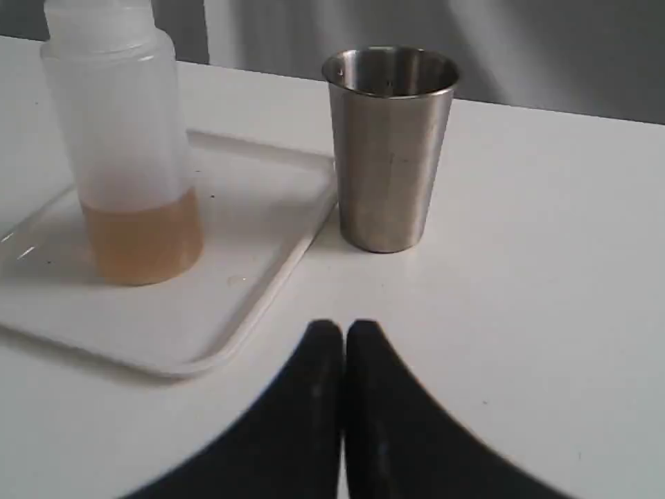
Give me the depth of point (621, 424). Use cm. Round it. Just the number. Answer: 33
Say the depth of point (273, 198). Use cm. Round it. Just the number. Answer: 49
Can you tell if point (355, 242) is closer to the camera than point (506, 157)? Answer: yes
